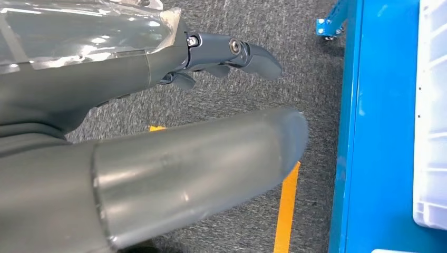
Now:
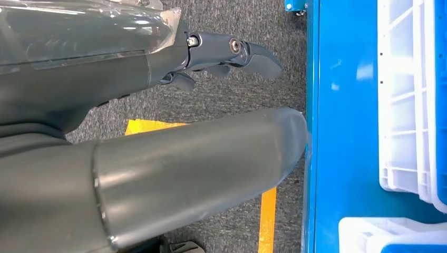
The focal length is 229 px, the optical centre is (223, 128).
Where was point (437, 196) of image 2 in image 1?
out of view
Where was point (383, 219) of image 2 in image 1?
out of view
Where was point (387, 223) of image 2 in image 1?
out of view
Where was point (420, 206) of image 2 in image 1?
out of view
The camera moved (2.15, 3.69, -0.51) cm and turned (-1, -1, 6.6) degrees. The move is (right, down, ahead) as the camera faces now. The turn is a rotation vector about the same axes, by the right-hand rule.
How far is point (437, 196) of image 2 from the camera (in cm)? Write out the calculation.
In image 1: out of view, so can't triangulate
Depth ≈ 30.0 cm
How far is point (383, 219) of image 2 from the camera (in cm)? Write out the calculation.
In image 1: out of view, so can't triangulate
Depth ≈ 38.8 cm
